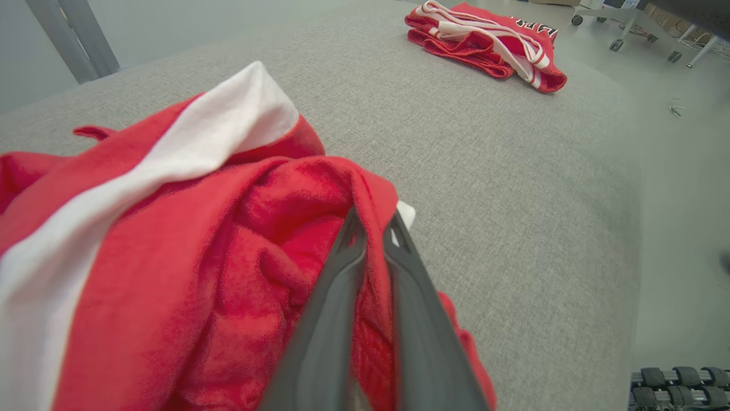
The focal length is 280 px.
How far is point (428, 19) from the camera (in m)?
0.325
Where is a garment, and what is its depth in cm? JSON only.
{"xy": [503, 44], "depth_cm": 30.6}
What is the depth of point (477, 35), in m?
0.305
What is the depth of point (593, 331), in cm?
15.1
